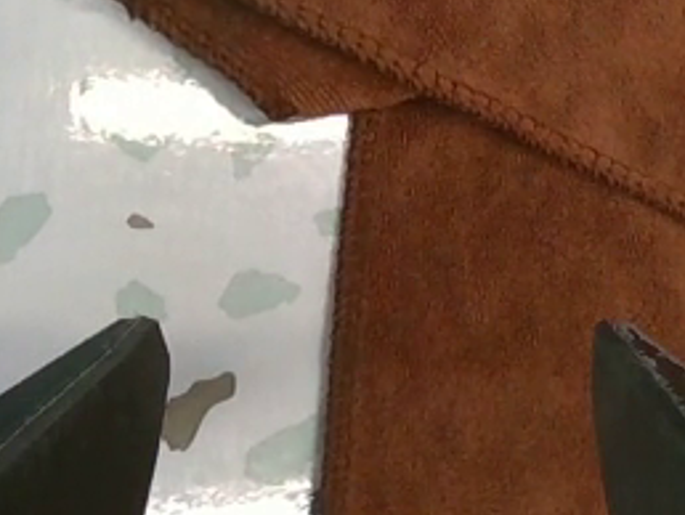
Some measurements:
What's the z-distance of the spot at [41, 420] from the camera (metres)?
0.108 m

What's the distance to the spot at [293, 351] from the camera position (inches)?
9.0 in

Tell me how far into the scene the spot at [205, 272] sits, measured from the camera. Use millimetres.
223 mm

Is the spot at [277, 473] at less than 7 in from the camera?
no

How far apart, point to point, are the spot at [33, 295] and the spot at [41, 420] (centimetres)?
11.1 cm

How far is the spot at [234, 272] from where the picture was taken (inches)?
8.9 in

